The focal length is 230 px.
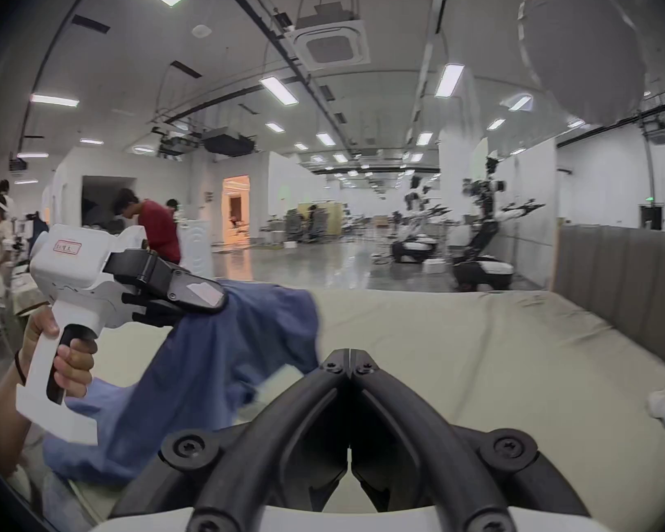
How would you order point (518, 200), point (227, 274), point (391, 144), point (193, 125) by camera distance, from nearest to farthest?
point (518, 200) < point (227, 274) < point (193, 125) < point (391, 144)

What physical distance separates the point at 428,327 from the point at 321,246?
5.975 m

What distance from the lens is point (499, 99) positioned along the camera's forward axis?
4693 mm

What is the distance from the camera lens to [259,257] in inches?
204.98

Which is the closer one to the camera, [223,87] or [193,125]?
[223,87]

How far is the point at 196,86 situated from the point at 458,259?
789.7cm

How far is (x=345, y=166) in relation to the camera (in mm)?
7728

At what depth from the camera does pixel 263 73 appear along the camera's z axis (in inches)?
166.04

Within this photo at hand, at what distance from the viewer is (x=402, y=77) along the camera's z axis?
16.737ft

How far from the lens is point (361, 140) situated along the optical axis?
7980mm

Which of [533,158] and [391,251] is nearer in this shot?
[533,158]

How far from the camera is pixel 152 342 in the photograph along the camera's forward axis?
539 mm

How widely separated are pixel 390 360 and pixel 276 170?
297.60 inches

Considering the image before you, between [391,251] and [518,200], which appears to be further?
[391,251]

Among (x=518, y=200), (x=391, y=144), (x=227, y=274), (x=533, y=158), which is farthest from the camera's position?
(x=391, y=144)

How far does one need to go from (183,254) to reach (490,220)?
3579mm

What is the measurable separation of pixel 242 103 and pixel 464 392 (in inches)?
331.94

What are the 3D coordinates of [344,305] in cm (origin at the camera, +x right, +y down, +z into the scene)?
(4.5, 15.5, 91.0)

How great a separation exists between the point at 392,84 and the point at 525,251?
6170 millimetres

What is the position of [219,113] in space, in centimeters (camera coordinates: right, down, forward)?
(-383.5, -497.2, 604.7)

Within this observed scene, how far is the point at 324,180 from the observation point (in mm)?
7924

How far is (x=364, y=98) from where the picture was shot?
6.262m

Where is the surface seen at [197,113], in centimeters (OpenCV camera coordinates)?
(-446.0, -478.8, 562.7)
